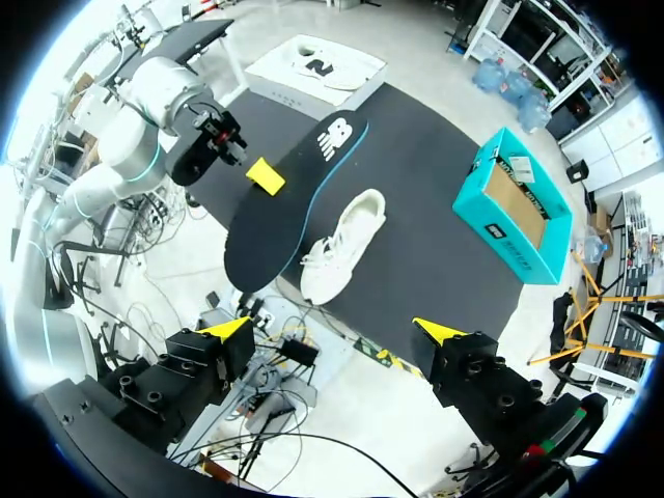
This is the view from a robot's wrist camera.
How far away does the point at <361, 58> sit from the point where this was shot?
roughly 0.511 metres
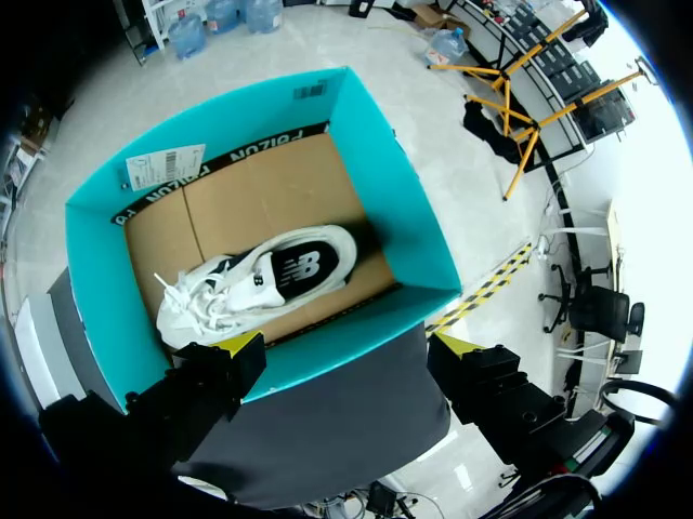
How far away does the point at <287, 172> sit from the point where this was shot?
roughly 0.326 metres
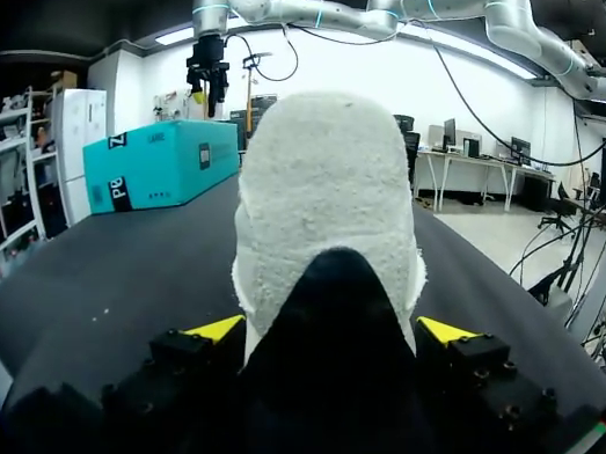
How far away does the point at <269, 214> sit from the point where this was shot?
roughly 0.070 metres
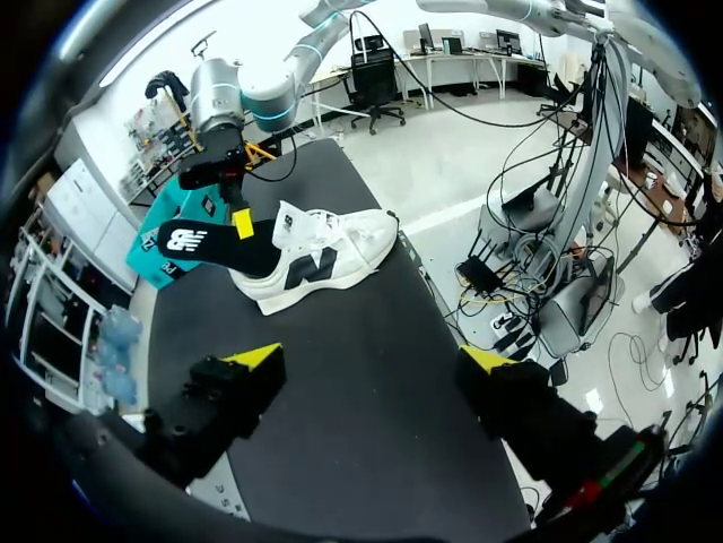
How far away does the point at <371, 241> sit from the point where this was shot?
roughly 0.371 metres
